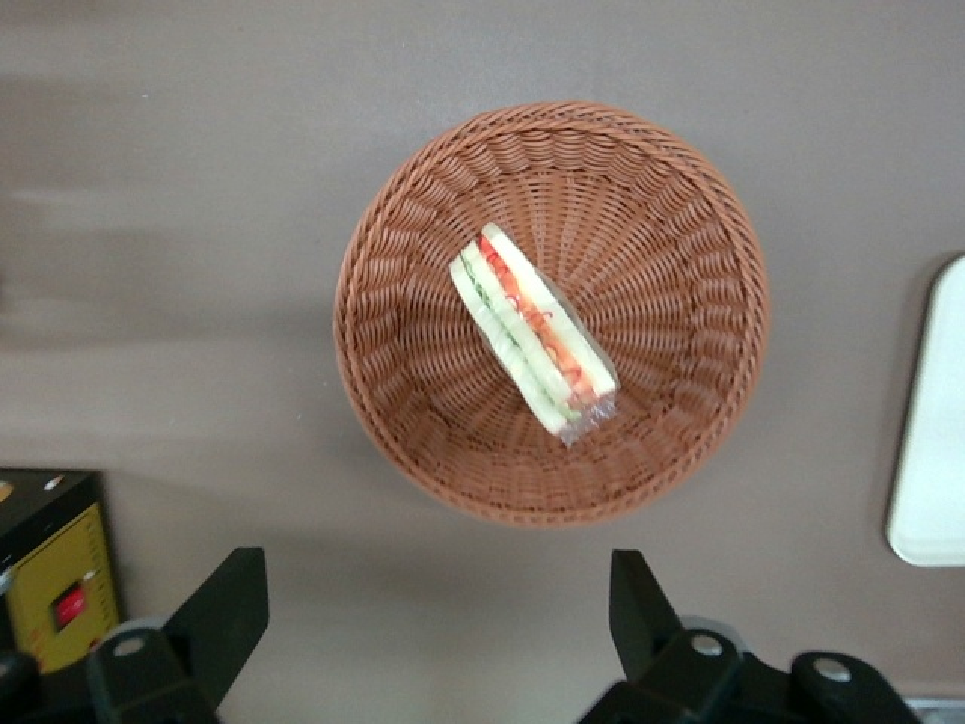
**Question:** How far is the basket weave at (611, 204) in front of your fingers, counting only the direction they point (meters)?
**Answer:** It's 0.27 m.

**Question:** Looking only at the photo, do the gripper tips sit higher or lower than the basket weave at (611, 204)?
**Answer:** The gripper tips are lower in the photo.

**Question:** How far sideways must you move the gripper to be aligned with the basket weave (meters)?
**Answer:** That's 0.10 m right.

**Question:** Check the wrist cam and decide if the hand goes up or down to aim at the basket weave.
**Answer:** Up.

